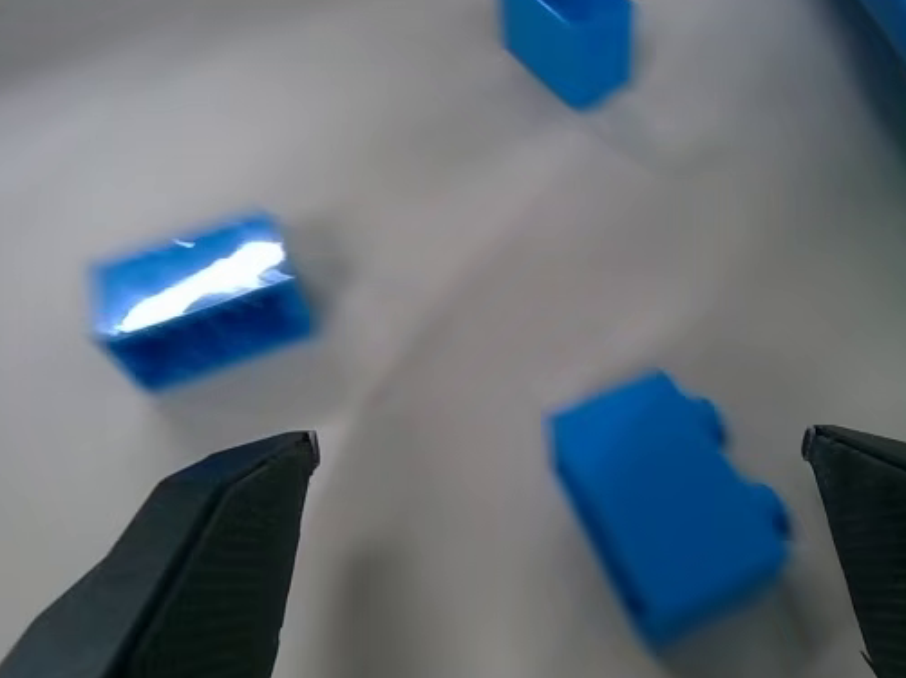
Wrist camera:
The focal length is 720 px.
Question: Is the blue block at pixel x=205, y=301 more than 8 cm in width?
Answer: No

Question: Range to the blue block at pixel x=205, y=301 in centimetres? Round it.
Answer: 12 cm

